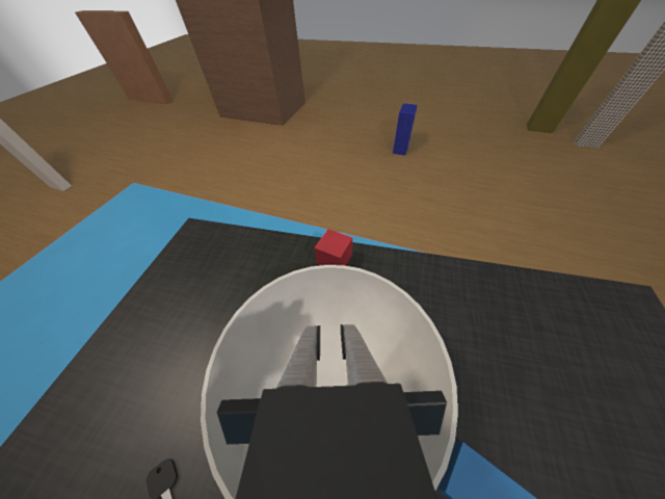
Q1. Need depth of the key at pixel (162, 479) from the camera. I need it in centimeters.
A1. The camera is 19.8 cm from the key at pixel (162, 479).

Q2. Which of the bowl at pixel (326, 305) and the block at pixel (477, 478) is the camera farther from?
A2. That's the bowl.

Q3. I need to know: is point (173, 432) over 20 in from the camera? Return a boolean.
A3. False

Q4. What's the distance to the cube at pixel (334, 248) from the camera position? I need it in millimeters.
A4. The cube at pixel (334, 248) sits about 297 mm away.

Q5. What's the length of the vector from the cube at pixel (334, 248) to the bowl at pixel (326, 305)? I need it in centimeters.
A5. That's roughly 7.0 cm.

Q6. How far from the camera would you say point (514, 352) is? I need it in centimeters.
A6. It's roughly 24.9 cm from the lens.

